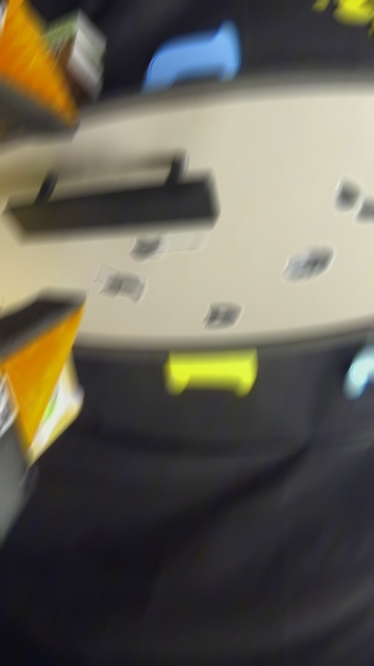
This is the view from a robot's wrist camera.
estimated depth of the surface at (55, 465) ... 125 cm
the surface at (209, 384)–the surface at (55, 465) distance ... 82 cm
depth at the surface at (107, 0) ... 60 cm
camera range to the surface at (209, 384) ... 115 cm
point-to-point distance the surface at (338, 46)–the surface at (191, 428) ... 133 cm
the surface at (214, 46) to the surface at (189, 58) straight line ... 8 cm
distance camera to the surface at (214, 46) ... 60 cm
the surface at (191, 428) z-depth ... 125 cm
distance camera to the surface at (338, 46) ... 54 cm
